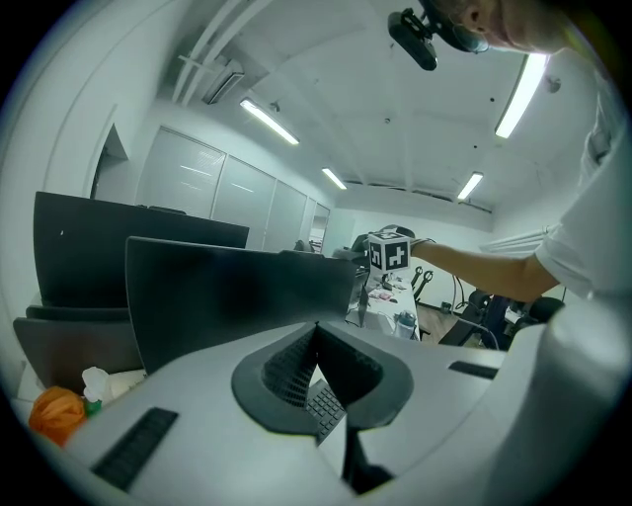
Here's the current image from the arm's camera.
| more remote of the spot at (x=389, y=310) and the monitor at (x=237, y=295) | the spot at (x=389, y=310) |
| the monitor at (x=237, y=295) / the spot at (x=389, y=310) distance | 1.34 m |
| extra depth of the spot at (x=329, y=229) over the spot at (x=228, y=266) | 5.09 m |
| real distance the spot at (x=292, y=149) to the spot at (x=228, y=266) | 3.91 m |
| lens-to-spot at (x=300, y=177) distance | 3.63 m |
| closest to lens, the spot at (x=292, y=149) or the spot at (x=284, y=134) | the spot at (x=284, y=134) |
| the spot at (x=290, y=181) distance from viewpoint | 3.40 m |
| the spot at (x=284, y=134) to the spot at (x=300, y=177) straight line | 1.57 m |
